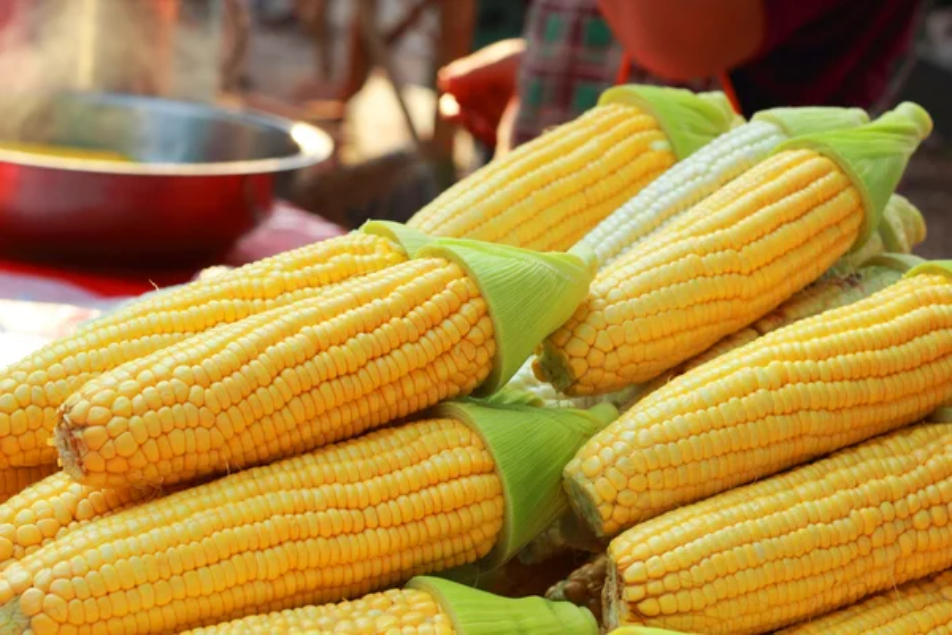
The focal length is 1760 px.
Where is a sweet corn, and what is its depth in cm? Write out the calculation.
Position in the image: (318, 369)
Opposite edges: (61, 454), (589, 273)
Size in pixels = sqrt((589 - 61)^2 + (454 - 273)^2) = 558 px
Actual size: about 19.0 cm
Distance = focal length * actual size / size in pixels = 1760 * 19.0 / 558 = 59.9 cm
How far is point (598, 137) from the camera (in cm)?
78.0
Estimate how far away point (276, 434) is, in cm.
59.3
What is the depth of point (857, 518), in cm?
60.1
